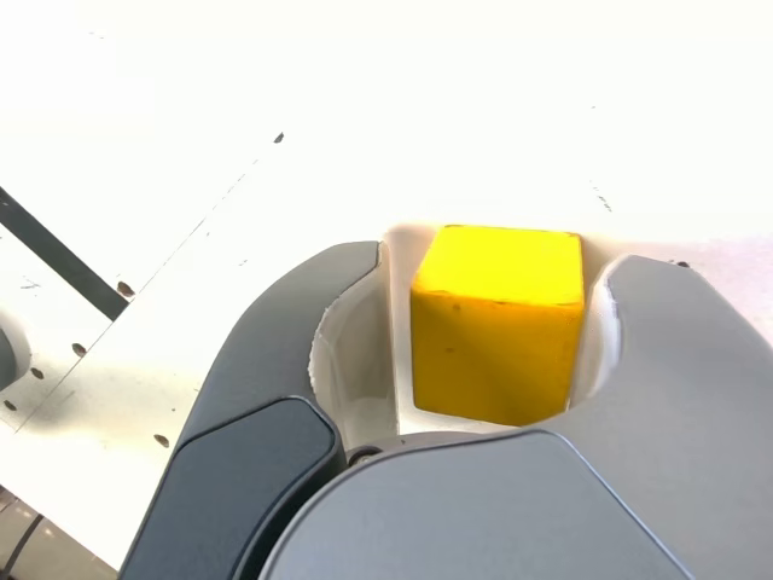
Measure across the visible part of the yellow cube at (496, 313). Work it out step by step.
Real size ≈ 5.5 cm
Edges: (488, 422), (503, 228)
Size in the image = sqrt((503 - 488)^2 + (422 - 228)^2) = 195 px
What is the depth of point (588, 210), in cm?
13.1
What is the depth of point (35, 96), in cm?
16.8
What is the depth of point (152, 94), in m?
0.153
